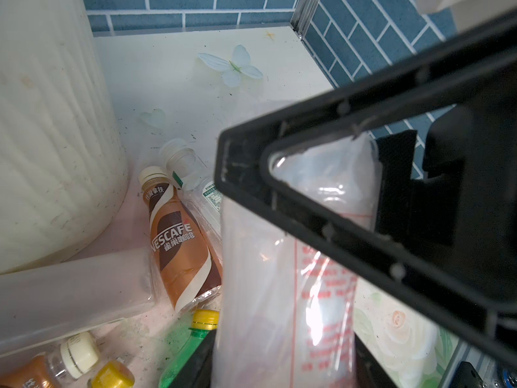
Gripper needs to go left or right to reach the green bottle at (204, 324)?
left

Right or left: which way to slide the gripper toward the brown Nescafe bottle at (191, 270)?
left

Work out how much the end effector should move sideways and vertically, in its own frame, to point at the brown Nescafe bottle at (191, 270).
left 8.4 centimeters, down 5.5 centimeters

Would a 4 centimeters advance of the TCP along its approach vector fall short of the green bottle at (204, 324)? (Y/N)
Y

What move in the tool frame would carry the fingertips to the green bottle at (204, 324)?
left 7.3 centimeters, down 10.4 centimeters, forward 8.8 centimeters

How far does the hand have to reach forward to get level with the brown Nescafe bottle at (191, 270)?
roughly 10.7 centimeters

